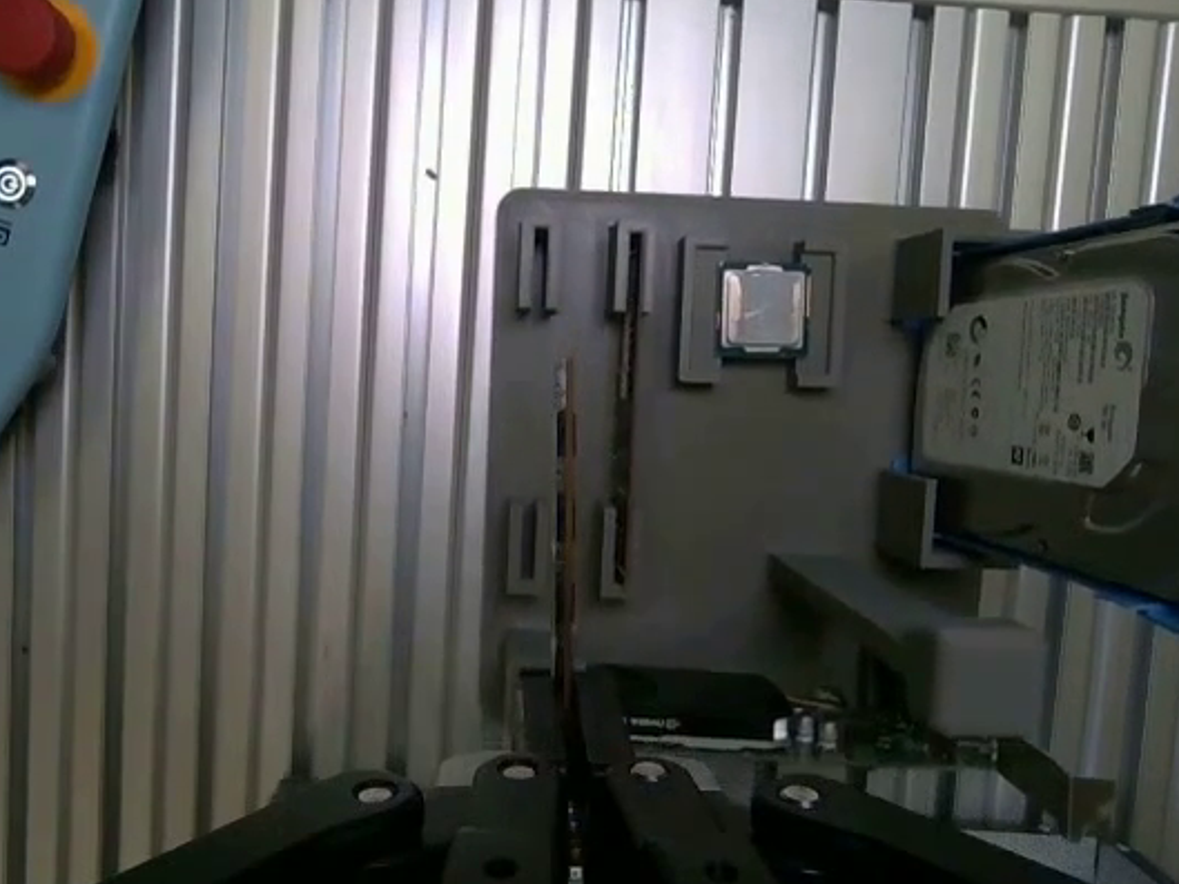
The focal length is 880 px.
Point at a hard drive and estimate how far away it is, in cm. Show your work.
Location: (1064, 368)
Edge pixels: (1061, 243), (1061, 564)
Apparent size = 564 - 243 = 321 px
Physical size: about 9.9 cm
Depth = focal length * physical size / apparent size = 880 * 9.9 / 321 = 27.1 cm
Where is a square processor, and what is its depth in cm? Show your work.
Location: (761, 295)
Edge pixels: (763, 263), (763, 357)
Apparent size = 357 - 263 = 94 px
Physical size: about 3.6 cm
Depth = focal length * physical size / apparent size = 880 * 3.6 / 94 = 33.7 cm
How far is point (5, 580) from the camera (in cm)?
36.0
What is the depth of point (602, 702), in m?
0.147
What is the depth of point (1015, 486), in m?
0.287
